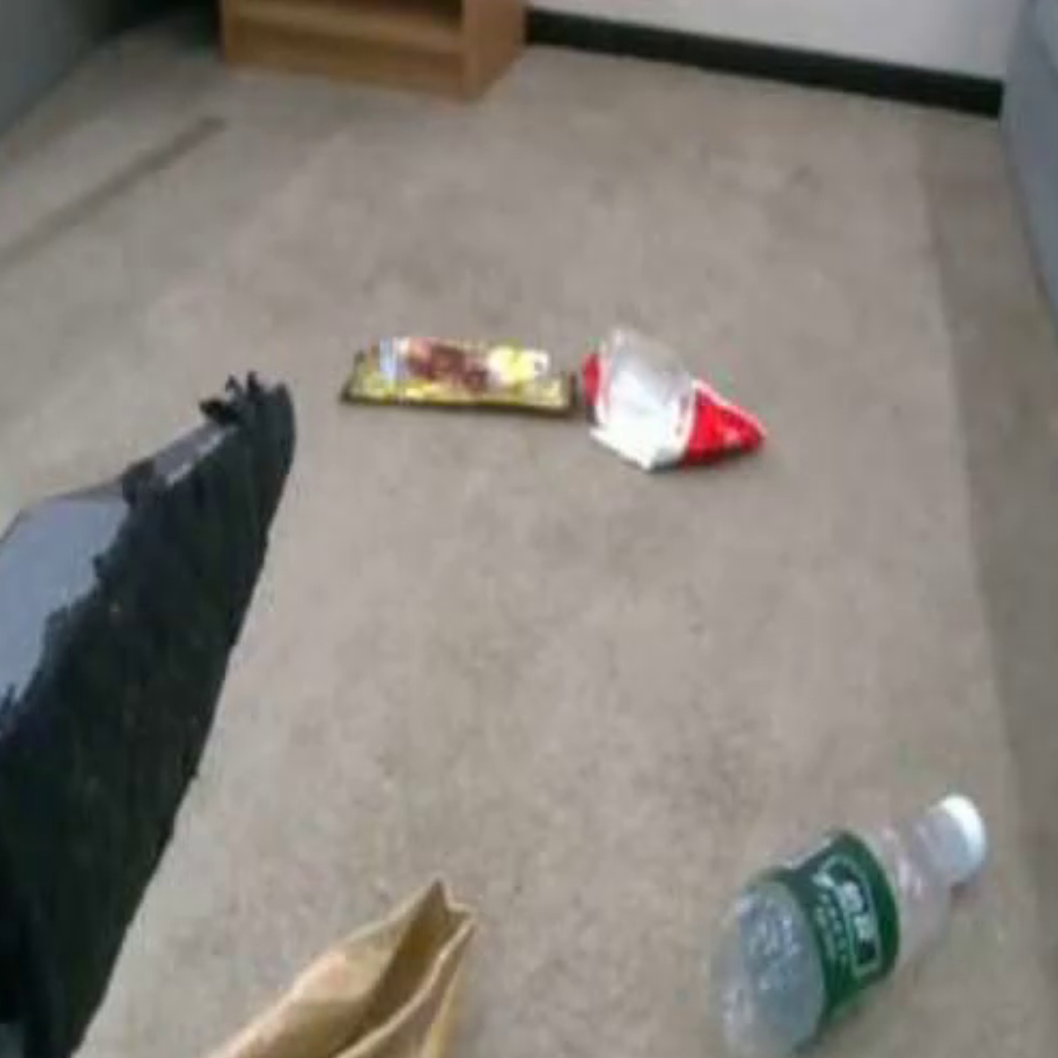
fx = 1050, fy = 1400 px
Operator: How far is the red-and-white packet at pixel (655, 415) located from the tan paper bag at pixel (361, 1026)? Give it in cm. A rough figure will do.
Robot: 50
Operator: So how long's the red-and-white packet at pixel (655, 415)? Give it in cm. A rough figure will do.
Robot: 13
